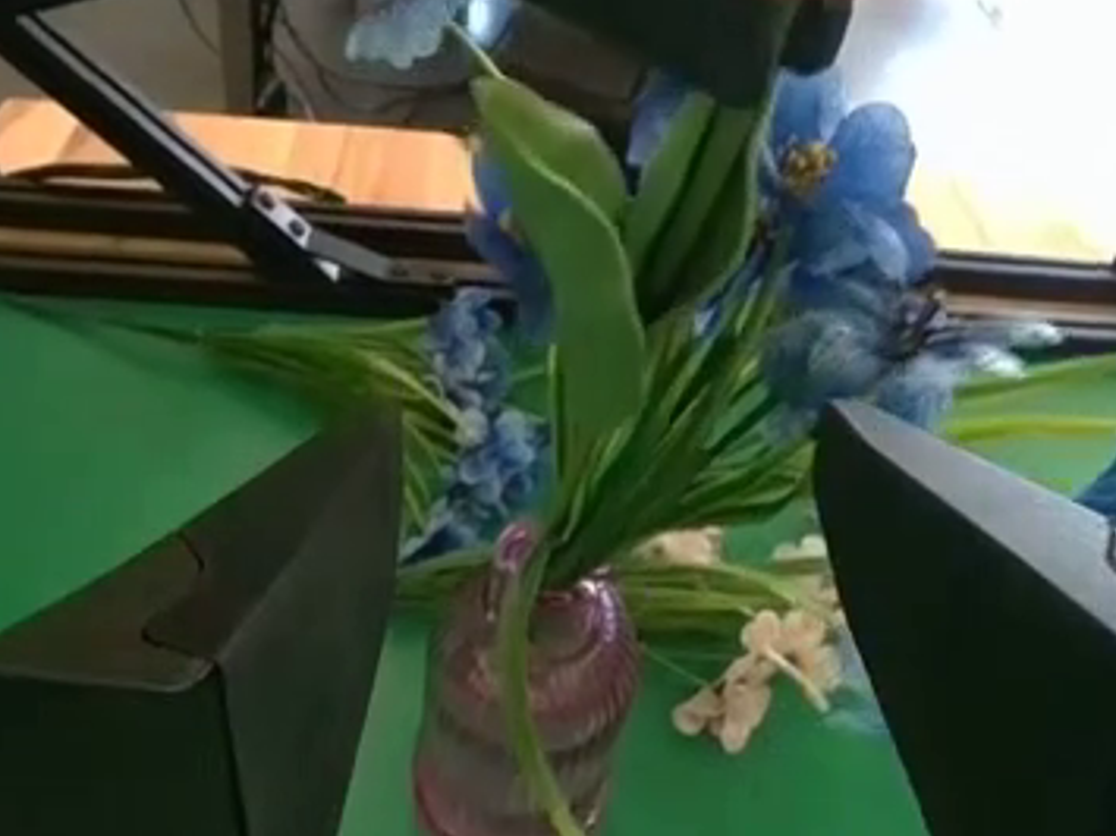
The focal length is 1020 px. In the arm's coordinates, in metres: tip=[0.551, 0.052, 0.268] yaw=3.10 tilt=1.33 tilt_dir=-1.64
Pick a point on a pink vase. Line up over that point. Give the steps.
Pink vase: at (580, 705)
Going straight down, the gripper lands: below the image
Error right in the image ≈ 0.018 m
Error up in the image ≈ 0.080 m
Image right, in the arm's axes = (cos(yaw), sin(yaw)) = (cos(3.10), sin(3.10)) = (-0.999, 0.042)
Image up, in the arm's axes = (-sin(yaw), cos(yaw)) = (-0.042, -0.999)
Move = error right × image right + error up × image up = 0.018 × (-0.999, 0.042) + 0.080 × (-0.042, -0.999) = (-0.021, -0.079) m
New position = tip + move = (0.551, 0.052) + (-0.021, -0.079) = (0.530, -0.027) m
Length of the move = √((-0.021)² + (-0.079)²) = 0.082 m
Lined up before moving (within 0.02 m)? 0.082 ≥ 0.02, so no
